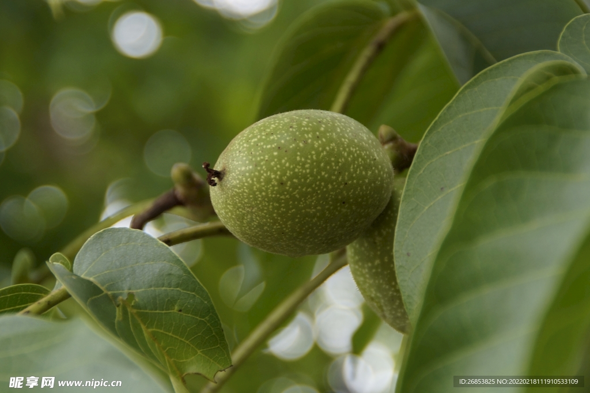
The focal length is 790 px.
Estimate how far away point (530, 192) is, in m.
0.158
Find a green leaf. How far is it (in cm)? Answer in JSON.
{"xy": [457, 159], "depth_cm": 18.2}
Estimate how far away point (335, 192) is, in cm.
20.5
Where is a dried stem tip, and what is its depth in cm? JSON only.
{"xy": [397, 148], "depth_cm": 23.0}
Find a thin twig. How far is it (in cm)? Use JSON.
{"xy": [369, 59], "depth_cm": 26.5}
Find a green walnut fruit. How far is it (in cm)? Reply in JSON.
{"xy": [301, 182], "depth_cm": 20.3}
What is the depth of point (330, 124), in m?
0.210
